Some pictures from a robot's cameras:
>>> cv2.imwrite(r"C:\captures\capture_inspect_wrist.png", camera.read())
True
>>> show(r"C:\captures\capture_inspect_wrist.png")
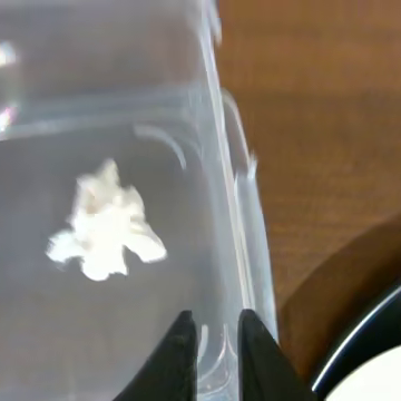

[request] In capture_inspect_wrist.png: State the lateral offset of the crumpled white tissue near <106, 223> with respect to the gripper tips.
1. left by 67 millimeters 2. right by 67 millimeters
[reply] 1
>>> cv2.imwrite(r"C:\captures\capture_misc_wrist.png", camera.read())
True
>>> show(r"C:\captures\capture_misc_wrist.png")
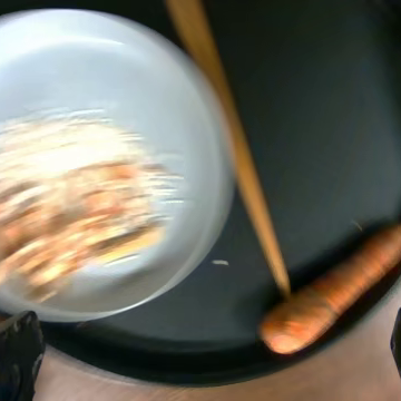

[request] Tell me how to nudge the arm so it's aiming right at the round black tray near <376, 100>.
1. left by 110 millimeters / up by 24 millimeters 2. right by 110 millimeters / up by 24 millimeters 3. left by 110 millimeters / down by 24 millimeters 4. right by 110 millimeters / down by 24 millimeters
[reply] 2
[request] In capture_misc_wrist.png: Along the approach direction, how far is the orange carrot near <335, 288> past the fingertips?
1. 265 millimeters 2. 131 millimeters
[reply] 2
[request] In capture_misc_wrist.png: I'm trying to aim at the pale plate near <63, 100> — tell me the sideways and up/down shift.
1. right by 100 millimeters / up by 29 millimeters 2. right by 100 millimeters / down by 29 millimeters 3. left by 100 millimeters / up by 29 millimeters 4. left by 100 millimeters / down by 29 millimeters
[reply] 3
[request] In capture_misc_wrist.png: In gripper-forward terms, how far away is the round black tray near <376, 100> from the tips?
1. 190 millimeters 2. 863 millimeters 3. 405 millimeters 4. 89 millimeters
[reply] 1
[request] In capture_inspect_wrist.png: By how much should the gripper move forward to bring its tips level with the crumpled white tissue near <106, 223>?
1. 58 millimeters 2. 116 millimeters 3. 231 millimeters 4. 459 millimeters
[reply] 2
